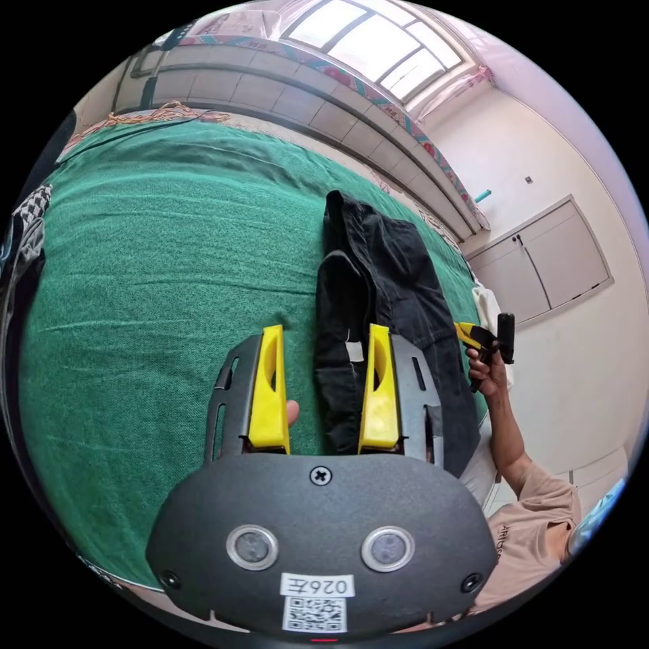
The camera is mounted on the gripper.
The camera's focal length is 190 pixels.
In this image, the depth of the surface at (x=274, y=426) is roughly 2.6 inches.
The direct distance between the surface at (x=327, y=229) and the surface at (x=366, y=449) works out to 10.7 inches.
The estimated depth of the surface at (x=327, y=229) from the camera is 10.0 inches.
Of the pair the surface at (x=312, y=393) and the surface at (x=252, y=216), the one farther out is the surface at (x=252, y=216).
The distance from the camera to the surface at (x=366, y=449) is 2.4 inches.
